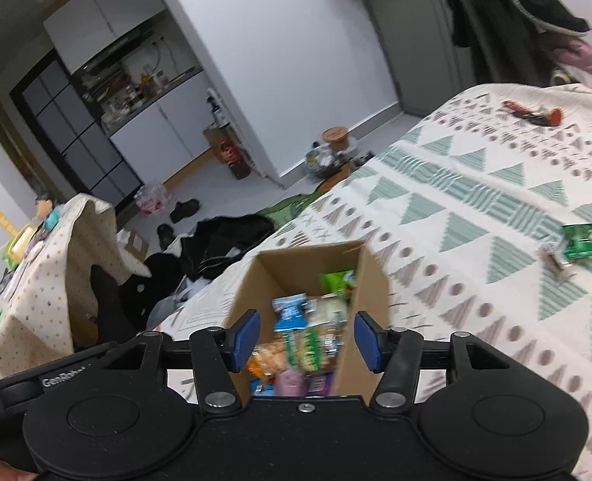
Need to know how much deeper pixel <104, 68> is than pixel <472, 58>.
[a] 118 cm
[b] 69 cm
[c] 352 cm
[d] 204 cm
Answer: a
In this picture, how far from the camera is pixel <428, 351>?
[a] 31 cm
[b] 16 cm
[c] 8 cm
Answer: c
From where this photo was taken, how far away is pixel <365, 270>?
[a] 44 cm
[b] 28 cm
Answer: b
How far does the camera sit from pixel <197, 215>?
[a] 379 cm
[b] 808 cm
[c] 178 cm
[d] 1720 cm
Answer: c
